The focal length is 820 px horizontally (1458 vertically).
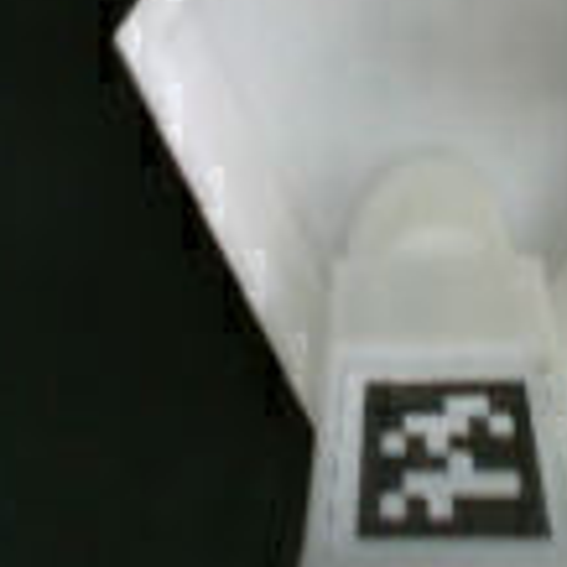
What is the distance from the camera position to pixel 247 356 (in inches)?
6.30

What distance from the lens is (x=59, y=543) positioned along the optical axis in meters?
0.171

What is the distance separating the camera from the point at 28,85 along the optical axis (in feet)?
0.504

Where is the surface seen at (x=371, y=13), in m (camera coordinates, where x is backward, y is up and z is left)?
(-0.145, 0.027, -0.016)

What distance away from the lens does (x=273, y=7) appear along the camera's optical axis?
0.146 metres

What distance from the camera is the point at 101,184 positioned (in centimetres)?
15.6

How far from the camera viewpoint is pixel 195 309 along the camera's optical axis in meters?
0.159

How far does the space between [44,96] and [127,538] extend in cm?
5.1

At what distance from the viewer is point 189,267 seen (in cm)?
15.8

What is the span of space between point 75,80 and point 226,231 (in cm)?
3.9

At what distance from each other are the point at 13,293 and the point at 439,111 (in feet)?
0.267

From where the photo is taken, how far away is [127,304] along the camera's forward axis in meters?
0.160

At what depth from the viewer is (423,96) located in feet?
0.482

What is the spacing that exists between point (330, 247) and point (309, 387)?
0.83 inches

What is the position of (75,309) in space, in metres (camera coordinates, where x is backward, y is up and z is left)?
(-0.161, -0.003, 0.038)

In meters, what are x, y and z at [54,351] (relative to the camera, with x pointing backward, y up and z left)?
(-0.163, -0.007, 0.043)

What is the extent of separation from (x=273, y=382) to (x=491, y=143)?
0.161 feet

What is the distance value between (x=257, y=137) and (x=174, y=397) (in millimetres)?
34
